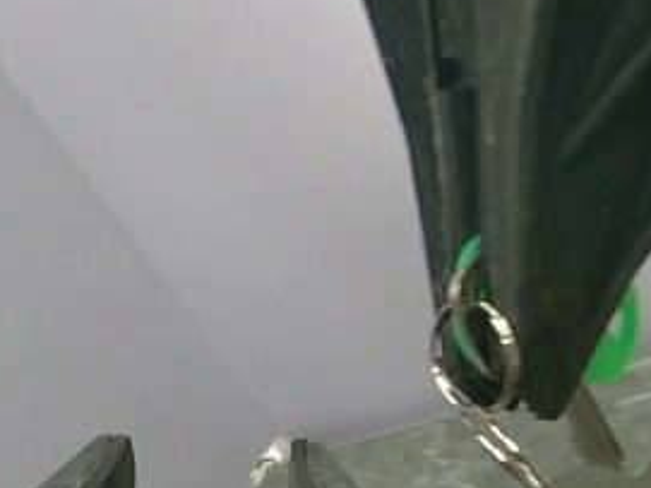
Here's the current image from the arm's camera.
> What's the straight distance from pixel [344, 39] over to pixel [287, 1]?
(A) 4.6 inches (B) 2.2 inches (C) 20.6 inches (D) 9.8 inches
(B) 2.2 inches
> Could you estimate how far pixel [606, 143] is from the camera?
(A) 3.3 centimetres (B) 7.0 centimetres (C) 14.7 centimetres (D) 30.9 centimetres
(C) 14.7 centimetres
